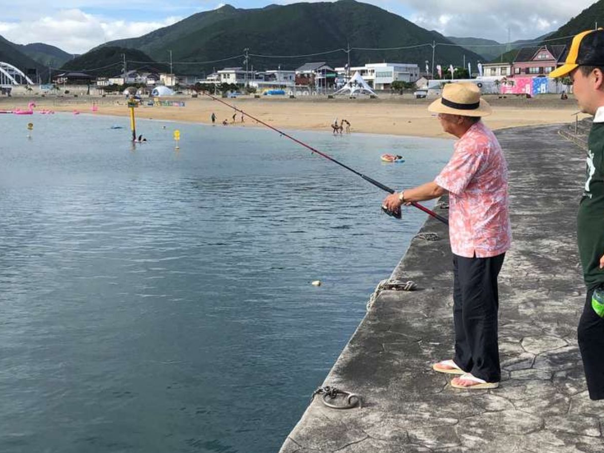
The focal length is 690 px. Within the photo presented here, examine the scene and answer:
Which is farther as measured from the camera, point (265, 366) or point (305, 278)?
point (305, 278)

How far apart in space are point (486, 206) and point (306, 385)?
2.95 meters

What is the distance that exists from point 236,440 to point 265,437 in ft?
0.76

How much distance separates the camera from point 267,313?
28.8 feet

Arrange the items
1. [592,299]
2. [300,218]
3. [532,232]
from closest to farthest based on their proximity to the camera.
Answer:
[592,299] < [532,232] < [300,218]

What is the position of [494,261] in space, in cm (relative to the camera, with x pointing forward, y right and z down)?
(433, 120, 22)

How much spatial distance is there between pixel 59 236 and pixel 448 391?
11.6 metres

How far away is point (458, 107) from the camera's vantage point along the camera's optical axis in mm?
4286

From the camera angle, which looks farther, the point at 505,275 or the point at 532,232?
the point at 532,232

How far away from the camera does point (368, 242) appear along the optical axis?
522 inches

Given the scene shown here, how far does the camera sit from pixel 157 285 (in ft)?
33.6

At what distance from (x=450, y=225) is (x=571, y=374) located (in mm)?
1328

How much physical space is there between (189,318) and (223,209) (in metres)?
9.62

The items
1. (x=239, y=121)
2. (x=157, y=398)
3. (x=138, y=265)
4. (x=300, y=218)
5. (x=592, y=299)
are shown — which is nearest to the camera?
(x=592, y=299)

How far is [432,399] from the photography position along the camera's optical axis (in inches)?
171

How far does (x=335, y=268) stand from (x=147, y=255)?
3523mm

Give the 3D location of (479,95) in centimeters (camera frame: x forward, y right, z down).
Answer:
(437, 112, -82)

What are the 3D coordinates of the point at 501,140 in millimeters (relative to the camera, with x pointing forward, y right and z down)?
(29288, 8402, -3636)

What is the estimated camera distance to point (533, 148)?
79.2ft

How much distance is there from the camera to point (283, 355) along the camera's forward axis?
724cm

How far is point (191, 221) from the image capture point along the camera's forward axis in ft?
52.9

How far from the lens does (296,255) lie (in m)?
12.1

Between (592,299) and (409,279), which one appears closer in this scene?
(592,299)
